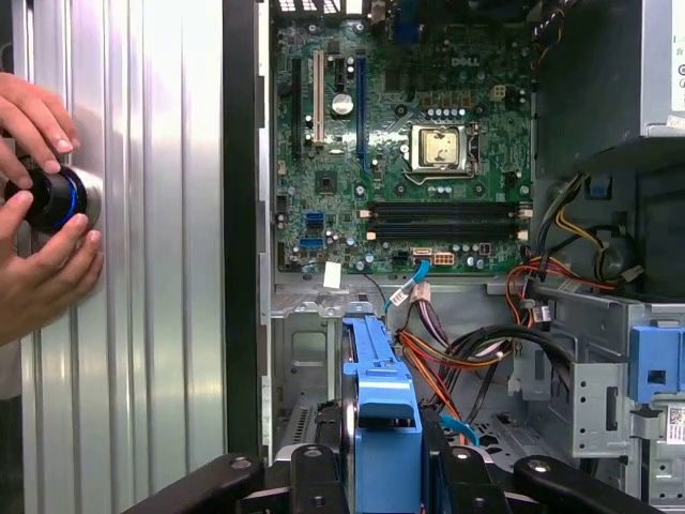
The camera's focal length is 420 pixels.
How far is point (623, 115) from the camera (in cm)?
27.9
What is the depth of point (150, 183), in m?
0.43
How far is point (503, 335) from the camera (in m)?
0.36
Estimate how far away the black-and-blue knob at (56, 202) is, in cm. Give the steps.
True size ~ 5.3 cm
Edges: (56, 175), (56, 231)
Size in the image = 231 - 175 = 56 px
Distance = focal length * true size / size in the image = 420 * 5.3 / 56 = 39.8 cm
